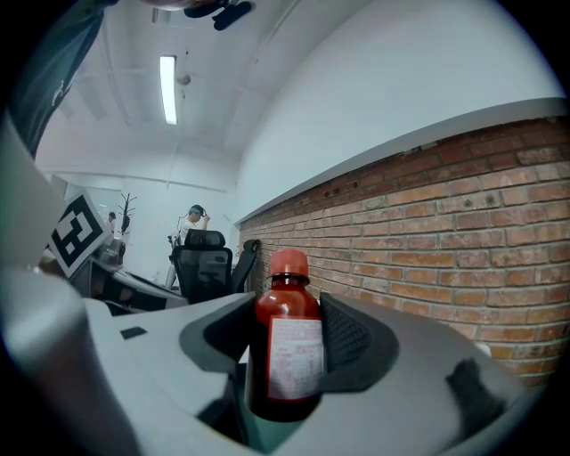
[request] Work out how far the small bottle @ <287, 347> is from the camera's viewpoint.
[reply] About 0.06 meters
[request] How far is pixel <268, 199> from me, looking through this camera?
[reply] About 1.17 meters
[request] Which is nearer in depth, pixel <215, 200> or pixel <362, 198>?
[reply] Pixel <362, 198>
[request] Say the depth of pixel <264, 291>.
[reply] About 1.38 meters
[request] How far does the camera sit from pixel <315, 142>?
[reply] About 0.69 meters
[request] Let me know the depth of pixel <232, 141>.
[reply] About 2.46 meters
